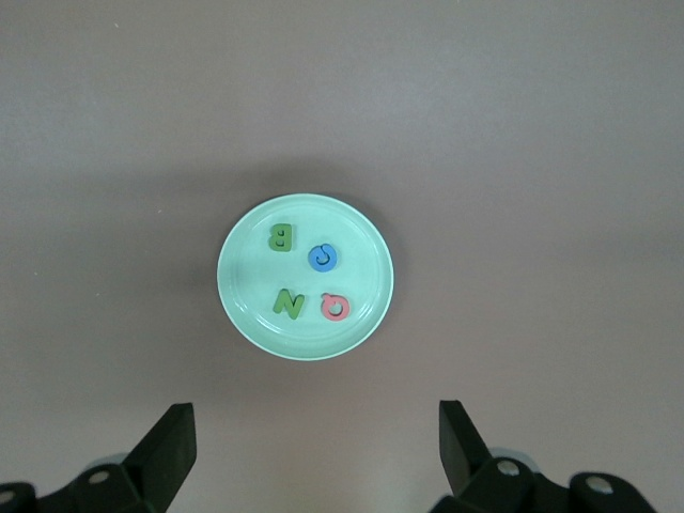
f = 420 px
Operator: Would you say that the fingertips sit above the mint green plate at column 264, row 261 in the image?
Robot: No
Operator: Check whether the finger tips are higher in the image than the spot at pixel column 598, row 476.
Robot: Yes
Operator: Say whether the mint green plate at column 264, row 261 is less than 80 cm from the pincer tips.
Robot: Yes
